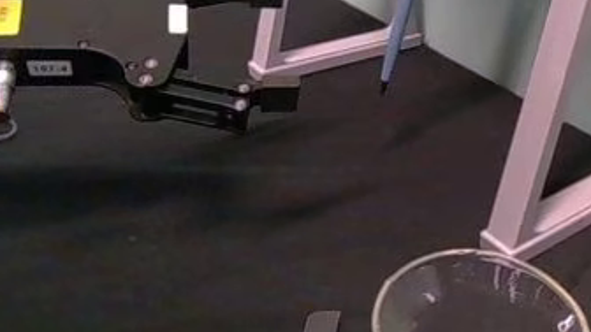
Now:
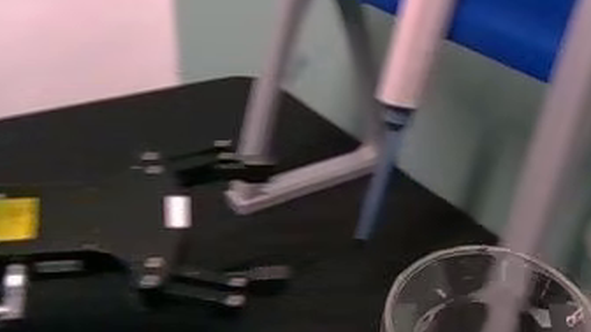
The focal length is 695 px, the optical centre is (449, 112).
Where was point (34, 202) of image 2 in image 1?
[19, 2]
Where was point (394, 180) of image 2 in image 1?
[422, 53]
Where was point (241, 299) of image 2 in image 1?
[248, 103]
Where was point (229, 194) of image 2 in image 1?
[248, 64]
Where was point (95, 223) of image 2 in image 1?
[87, 24]
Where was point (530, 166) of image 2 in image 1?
out of view
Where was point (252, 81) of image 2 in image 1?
out of view
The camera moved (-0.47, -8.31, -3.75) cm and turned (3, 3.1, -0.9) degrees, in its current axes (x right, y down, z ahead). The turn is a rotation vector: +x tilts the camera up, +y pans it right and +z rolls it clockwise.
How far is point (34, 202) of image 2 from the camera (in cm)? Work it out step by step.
In image 1: (19, 2)
Lens distortion: small
Corrected for the turn = (19, 2) rotated by (-3, -3.1, 0.9) degrees = (-30, 29)
Disparity in y = 29 - 202 = -173 px
Pixels from centre = 29 - 112 = -83 px
Depth = (focal length · move down - pixels from centre · move ahead) / disparity = (695 · (-8.31) - (-83) · (-3.75)) / (-173) = (-5775.45 - 311.25) / (-173) = -6086.7 / (-173) = 35.2 cm
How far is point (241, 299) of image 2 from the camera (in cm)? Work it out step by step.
In image 1: (248, 103)
Lens distortion: small
Corrected for the turn = (248, 103) rotated by (-3, -3.1, 0.9) degrees = (206, 136)
Disparity in y = 136 - 299 = -163 px
Pixels from centre = 136 - 112 = 24 px
Depth = (focal length · move down - pixels from centre · move ahead) / disparity = (695 · (-8.31) - 24 · (-3.75)) / (-163) = (-5775.45 - (-90)) / (-163) = -5685.45 / (-163) = 34.9 cm
